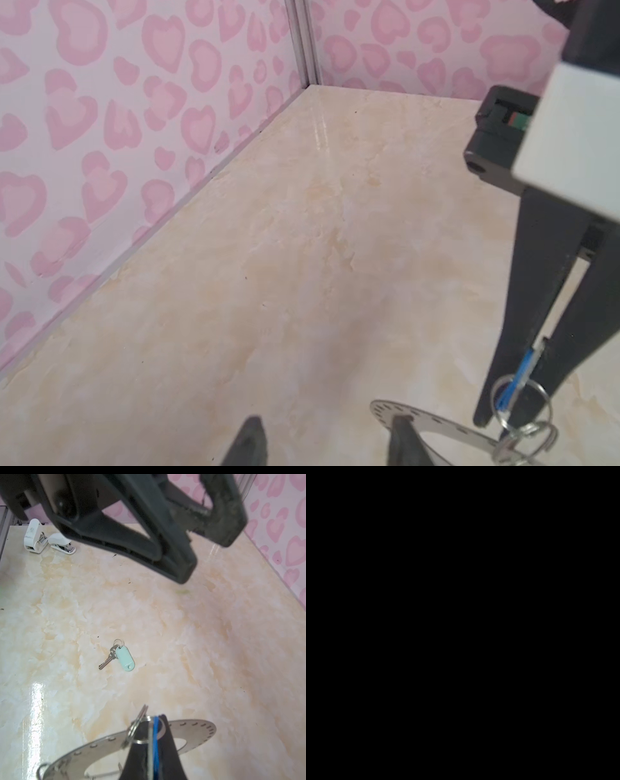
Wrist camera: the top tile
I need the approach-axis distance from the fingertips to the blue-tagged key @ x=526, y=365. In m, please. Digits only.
0.038
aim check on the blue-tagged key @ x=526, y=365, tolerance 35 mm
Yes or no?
No
